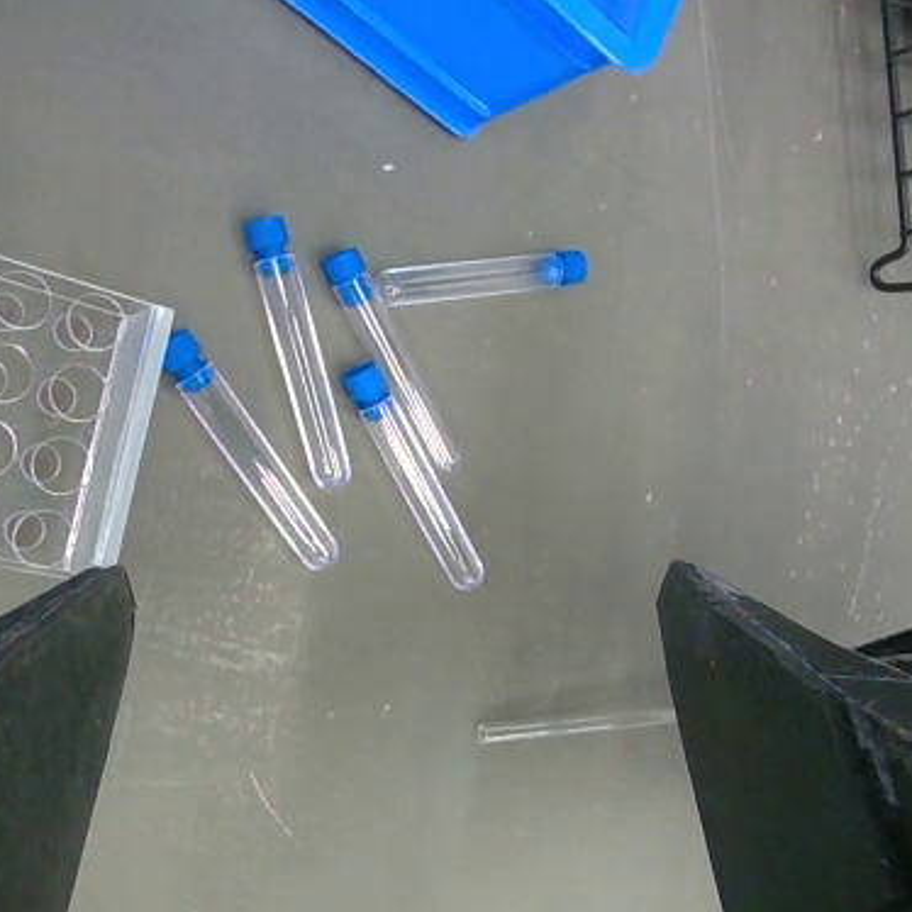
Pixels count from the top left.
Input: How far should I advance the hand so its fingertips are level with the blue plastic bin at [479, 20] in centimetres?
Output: 20.0
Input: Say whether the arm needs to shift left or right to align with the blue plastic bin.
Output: right
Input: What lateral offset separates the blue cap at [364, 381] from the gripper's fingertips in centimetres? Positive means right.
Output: -0.9
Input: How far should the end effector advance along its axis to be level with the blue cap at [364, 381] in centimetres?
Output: 14.0
